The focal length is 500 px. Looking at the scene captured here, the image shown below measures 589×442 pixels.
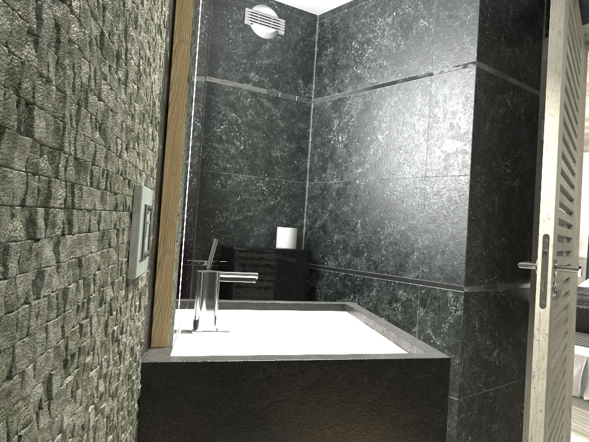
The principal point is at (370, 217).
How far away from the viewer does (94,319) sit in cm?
51

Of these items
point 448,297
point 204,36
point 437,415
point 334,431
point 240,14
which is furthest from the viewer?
point 240,14

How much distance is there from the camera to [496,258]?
2666 millimetres

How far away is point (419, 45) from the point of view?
2.79 m

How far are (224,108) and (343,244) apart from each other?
112cm

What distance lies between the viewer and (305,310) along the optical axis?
175 cm

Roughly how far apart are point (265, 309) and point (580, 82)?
198 cm

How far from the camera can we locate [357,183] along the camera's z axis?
122 inches

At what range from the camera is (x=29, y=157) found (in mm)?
302

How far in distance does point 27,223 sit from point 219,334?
3.43ft

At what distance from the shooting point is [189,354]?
108cm

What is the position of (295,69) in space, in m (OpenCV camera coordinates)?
(-0.50, -1.00, 3.40)

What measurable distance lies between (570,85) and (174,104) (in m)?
1.76

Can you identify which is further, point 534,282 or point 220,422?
point 534,282

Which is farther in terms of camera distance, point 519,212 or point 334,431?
point 519,212

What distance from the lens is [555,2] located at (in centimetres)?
185

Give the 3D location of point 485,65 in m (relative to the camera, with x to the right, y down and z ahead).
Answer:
(0.59, -0.77, 2.56)

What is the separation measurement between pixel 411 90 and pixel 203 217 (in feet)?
4.77

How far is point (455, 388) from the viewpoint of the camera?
2.47 m

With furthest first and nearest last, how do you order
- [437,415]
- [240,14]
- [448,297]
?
[240,14]
[448,297]
[437,415]

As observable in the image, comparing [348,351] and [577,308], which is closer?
[348,351]

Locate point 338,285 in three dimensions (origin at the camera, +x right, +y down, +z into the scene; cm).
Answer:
(-20, 43, 315)

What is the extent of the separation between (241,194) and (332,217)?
59 centimetres
